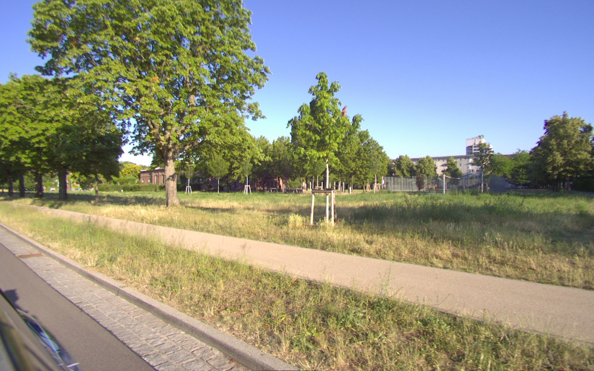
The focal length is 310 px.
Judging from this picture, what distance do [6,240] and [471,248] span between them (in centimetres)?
1397

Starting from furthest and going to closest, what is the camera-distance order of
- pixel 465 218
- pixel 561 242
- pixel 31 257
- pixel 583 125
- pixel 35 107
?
pixel 583 125 → pixel 35 107 → pixel 465 218 → pixel 31 257 → pixel 561 242

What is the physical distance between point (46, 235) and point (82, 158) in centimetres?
1204

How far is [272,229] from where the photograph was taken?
9.42m

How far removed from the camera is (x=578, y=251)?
18.6 feet

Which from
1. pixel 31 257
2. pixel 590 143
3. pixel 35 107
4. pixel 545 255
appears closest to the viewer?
pixel 545 255

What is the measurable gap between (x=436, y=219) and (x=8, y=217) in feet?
65.6

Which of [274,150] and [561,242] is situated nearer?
[561,242]

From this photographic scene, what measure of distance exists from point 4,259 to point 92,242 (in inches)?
70.8

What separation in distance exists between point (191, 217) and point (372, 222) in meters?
7.22

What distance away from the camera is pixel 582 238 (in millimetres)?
7808

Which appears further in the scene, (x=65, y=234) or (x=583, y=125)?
(x=583, y=125)

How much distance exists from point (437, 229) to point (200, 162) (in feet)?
46.6

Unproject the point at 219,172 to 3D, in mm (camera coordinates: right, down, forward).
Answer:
(-10397, -1647, 44289)

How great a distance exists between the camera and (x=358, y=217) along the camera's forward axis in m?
10.9

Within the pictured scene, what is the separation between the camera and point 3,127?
25410 mm

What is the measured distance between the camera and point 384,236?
7.71 metres

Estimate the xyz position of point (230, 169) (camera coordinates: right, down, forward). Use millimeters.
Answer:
(-10931, -2494, 54702)

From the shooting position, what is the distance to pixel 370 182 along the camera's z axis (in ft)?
150

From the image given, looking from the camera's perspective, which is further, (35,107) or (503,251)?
(35,107)

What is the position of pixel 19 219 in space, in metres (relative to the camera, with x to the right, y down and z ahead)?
(-12.50, 1.54, 14.11)

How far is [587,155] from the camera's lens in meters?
31.7

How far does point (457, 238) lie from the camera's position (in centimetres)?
670
